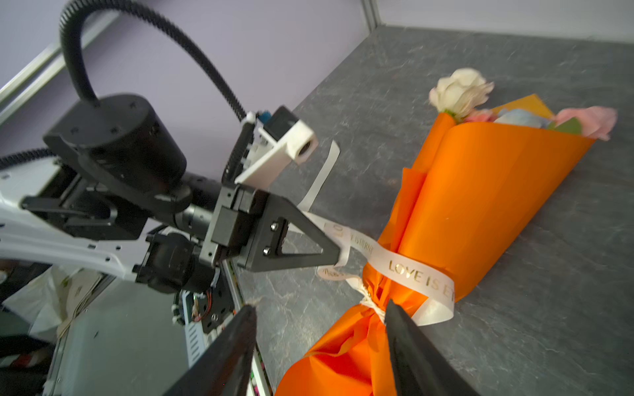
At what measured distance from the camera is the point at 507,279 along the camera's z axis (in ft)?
0.855

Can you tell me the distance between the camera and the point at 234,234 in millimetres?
181

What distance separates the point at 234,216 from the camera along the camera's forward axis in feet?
0.588

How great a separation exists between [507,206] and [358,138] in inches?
12.09

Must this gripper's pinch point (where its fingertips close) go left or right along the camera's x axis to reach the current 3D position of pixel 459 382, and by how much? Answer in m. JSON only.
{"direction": "right", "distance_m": 0.037}

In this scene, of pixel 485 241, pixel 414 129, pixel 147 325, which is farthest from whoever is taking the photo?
pixel 147 325

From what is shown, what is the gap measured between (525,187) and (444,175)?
7.6cm

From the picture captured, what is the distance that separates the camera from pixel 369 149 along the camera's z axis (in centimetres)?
45.6

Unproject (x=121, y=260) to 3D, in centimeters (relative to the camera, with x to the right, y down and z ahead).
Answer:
(-30.7, 10.1, 34.4)

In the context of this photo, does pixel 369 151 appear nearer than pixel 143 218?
No

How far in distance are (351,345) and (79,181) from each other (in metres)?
0.318

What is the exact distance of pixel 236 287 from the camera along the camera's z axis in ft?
1.455

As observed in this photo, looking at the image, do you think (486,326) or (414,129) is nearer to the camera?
(486,326)

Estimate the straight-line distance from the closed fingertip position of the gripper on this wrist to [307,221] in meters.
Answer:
0.113

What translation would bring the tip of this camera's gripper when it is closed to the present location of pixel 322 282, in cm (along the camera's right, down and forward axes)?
(0.5, 9.0, 27.0)

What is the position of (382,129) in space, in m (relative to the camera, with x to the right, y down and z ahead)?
(0.130, -0.119, 0.467)

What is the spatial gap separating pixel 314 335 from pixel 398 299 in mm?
156

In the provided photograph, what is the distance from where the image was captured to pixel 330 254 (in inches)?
7.95

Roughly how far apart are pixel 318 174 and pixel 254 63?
0.349 meters

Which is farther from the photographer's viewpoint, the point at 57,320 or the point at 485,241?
the point at 57,320

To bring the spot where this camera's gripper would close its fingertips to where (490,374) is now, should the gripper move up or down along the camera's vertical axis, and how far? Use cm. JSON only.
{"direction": "down", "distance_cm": 12.8}

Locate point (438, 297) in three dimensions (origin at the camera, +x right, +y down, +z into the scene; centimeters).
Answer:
(10.9, 9.2, 20.6)

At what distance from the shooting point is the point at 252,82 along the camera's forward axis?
2.017 feet

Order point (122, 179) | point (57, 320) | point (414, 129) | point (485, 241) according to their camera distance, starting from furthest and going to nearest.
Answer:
point (57, 320) → point (414, 129) → point (485, 241) → point (122, 179)

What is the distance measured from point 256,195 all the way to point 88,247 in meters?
0.325

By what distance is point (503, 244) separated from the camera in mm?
236

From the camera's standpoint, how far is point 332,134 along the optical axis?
0.535m
